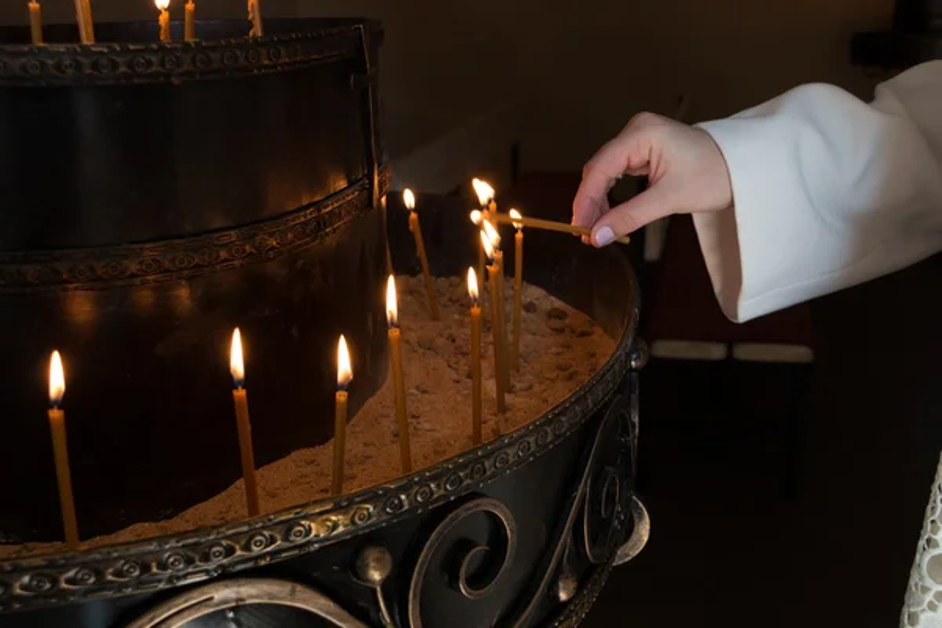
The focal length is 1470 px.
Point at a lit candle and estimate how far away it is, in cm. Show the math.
Pixel: (62, 448)
Opposite edges: (52, 352), (71, 548)
Size in pixels = √((71 − 52)² + (548 − 352)²) = 197 px
Physical size ≈ 11.5 cm
Depth = focal length × physical size ÷ size in pixels = 1470 × 11.5 ÷ 197 = 85.8 cm
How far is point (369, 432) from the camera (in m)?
1.13
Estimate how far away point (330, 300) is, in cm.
108.4
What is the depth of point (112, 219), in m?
0.93
